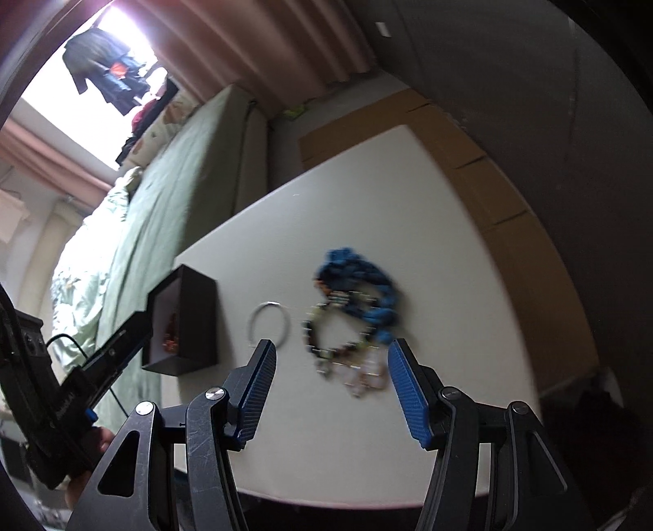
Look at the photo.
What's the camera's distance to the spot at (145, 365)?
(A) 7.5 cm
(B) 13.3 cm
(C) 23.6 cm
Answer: (C)
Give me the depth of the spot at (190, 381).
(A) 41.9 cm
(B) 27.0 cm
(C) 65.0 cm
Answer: (B)
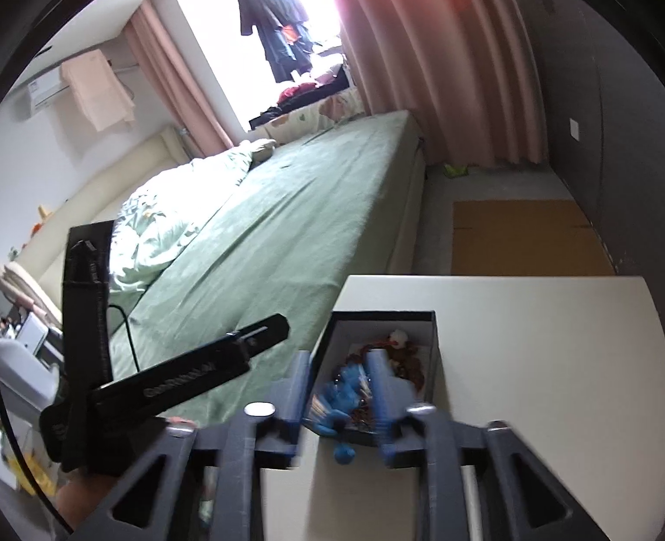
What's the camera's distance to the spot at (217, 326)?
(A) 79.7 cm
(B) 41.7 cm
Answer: (B)
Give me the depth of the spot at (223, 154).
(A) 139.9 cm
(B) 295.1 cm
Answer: (A)
